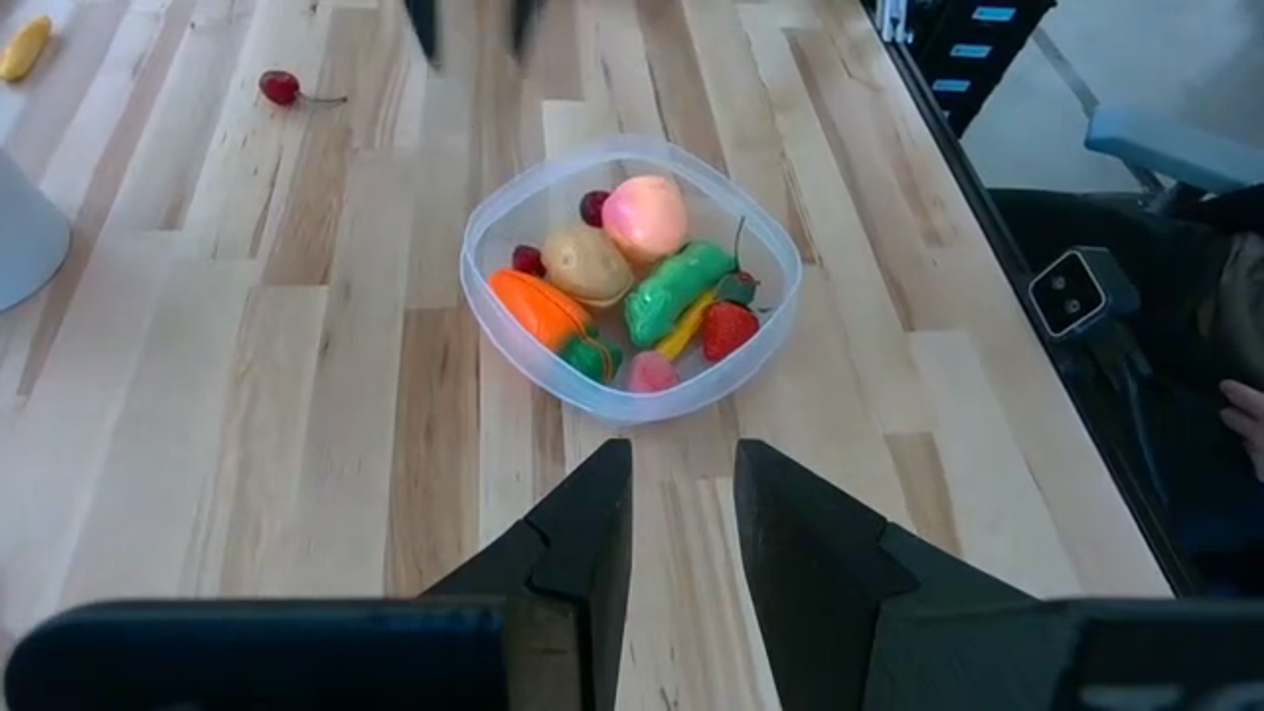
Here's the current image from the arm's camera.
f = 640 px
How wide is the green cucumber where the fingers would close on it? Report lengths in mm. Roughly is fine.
29 mm
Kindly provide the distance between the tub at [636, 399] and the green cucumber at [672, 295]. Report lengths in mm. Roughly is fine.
66 mm
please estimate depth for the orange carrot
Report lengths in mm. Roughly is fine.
339 mm
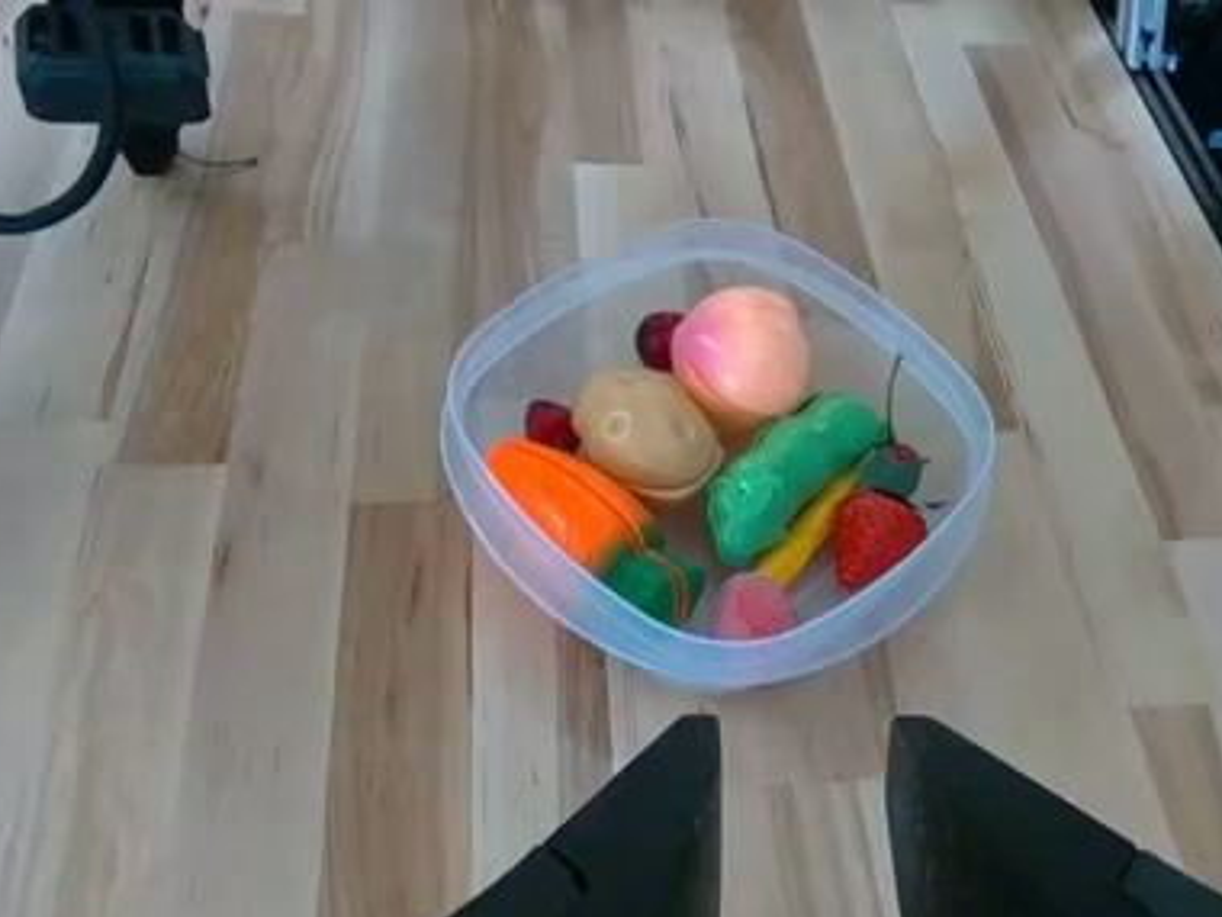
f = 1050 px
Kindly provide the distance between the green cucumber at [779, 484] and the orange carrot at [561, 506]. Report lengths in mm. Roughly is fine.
73 mm
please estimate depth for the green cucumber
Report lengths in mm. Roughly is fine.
350 mm
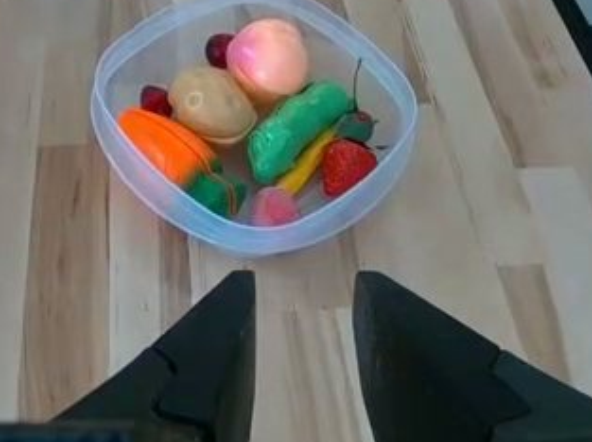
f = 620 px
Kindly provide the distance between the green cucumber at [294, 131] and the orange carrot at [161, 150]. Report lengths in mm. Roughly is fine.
76 mm
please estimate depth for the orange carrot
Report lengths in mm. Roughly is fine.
338 mm
